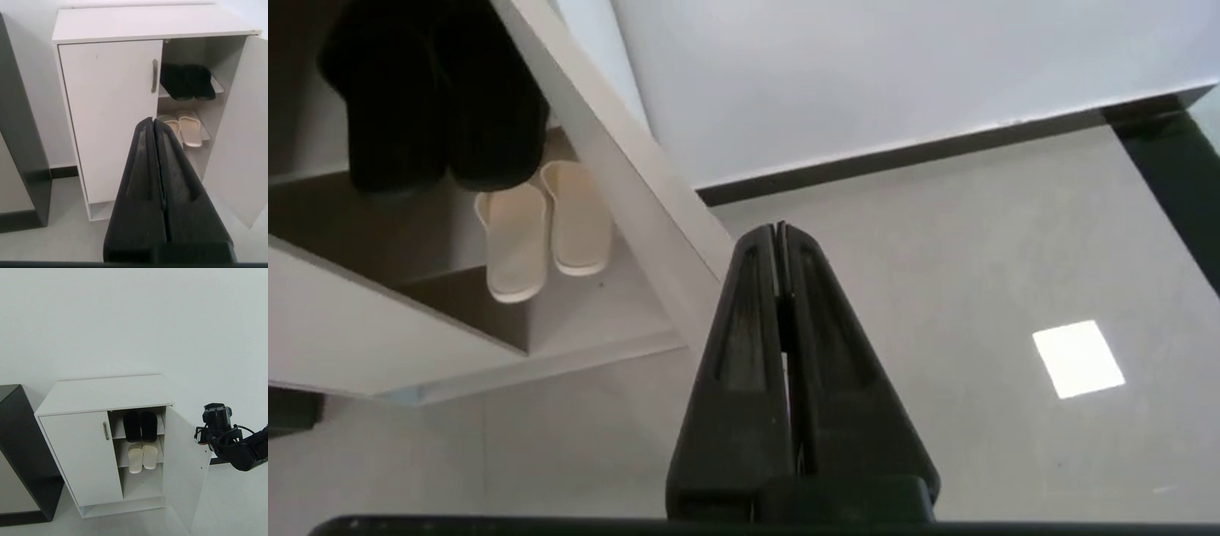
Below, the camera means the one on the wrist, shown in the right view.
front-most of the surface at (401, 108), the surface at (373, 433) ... The surface at (401, 108)
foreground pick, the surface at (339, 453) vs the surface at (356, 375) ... The surface at (356, 375)
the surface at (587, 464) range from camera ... 0.859 metres
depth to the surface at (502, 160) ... 0.403 metres
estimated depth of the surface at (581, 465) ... 0.858 metres
